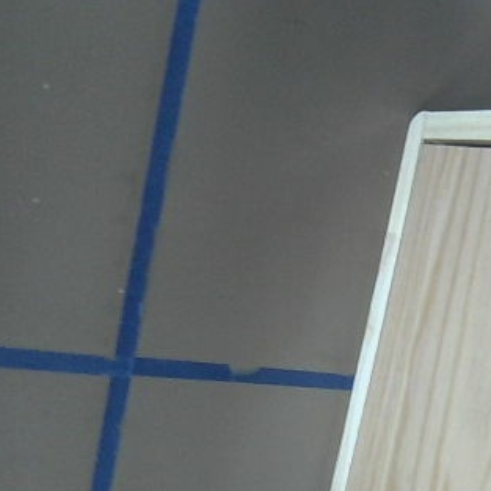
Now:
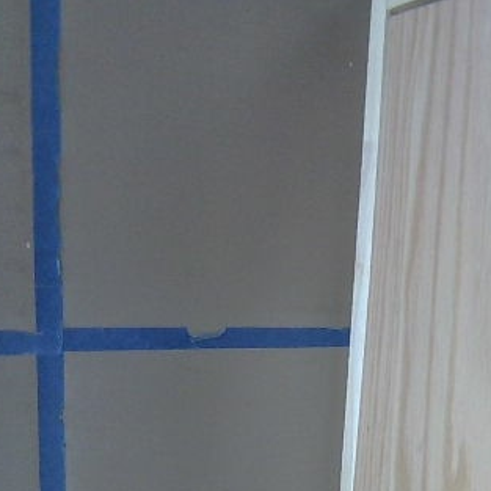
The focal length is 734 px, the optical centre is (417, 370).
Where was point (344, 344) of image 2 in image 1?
[348, 388]
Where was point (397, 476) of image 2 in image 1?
out of view
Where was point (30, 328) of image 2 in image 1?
[109, 355]
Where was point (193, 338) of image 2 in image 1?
[233, 373]
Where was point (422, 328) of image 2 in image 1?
[422, 390]
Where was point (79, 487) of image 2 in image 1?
[124, 484]
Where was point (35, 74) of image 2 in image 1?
[148, 160]
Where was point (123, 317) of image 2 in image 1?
[182, 352]
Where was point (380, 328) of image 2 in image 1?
[383, 382]
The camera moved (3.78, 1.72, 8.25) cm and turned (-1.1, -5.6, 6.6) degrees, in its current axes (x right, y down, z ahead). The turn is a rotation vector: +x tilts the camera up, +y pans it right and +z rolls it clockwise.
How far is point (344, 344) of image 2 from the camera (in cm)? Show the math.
Match in image 1: (348, 388)
Lens distortion: small
Without the rotation = (348, 388) rotated by (1.1, 5.6, -6.6) degrees = (422, 378)
Shift in x = 422 − 344 = 78 px
Pixels from centre = 422 − 417 = 5 px
Depth = (focal length × move right − pixels from centre × move ahead) / shift = (734 × 3.78 − 5 × 8.25) / 78 = (2774.52 − 41.25) / 78 = 2733.27 / 78 = 35.0 cm
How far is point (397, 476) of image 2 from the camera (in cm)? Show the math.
Match in image 1: out of view, so can't triangulate
Depth by eye ≈ 31.1 cm
